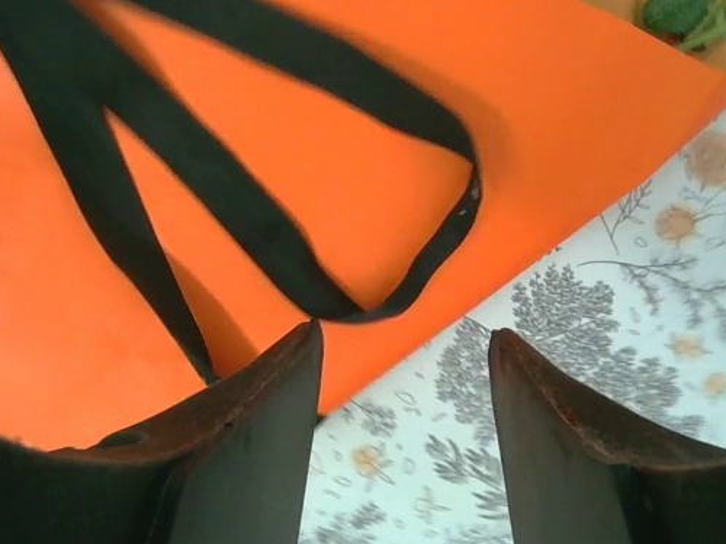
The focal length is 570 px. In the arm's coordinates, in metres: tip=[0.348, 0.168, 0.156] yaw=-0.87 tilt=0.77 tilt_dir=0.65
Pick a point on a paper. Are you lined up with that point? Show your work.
Paper: at (582, 79)
Going straight down, the gripper lands at: (397, 288)
Gap right in the picture ≈ 0.079 m
Gap up in the picture ≈ 0.089 m
Picture right, in the arm's axes = (cos(yaw), sin(yaw)) = (cos(-0.87), sin(-0.87)) = (0.645, -0.764)
Picture up, in the arm's axes = (-sin(yaw), cos(yaw)) = (0.764, 0.645)
Move = gap right × picture right + gap up × picture up = 0.079 × (0.645, -0.764) + 0.089 × (0.764, 0.645) = (0.119, -0.003) m
New position = tip + move = (0.348, 0.168) + (0.119, -0.003) = (0.467, 0.165) m
Distance to move = √(0.119² + (-0.003)²) = 0.119 m
Lined up (within 0.02 m)? 0.119 ≥ 0.02, so no
